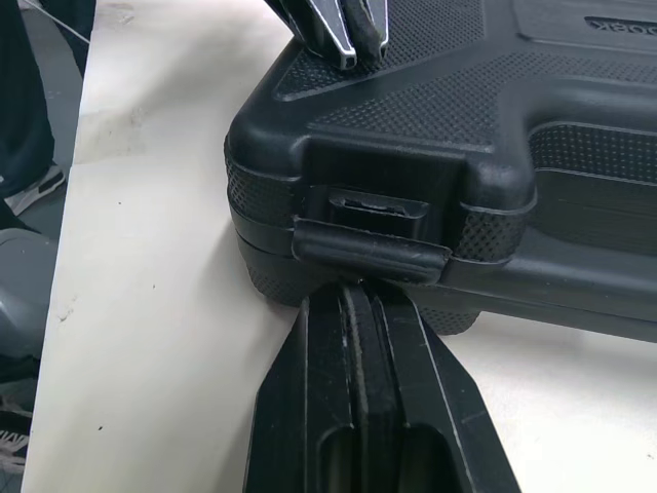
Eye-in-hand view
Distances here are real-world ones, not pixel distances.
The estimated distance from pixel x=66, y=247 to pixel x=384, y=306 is twelve centimetres.
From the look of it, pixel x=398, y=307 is eight centimetres from the camera.
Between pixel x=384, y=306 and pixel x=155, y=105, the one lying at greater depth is pixel x=155, y=105.
